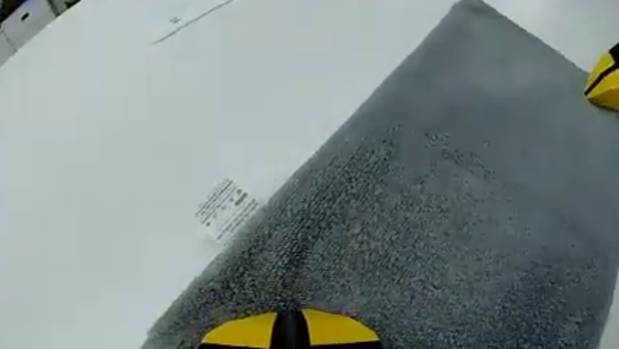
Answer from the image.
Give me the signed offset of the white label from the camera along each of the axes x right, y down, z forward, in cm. (-3.7, 1.9, 14.3)
